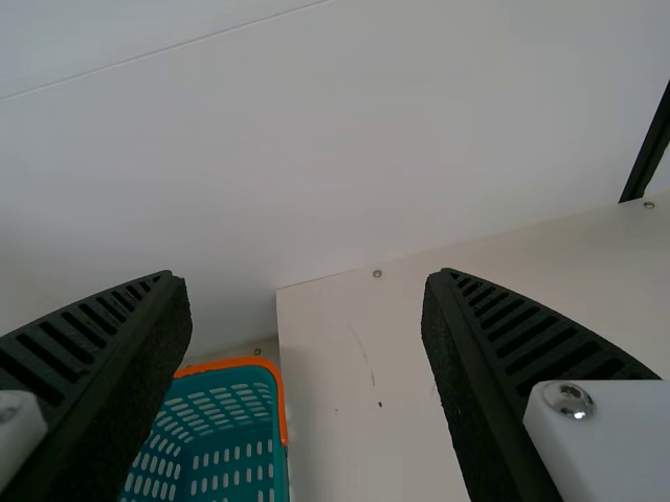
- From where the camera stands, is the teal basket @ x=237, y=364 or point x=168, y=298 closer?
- point x=168, y=298
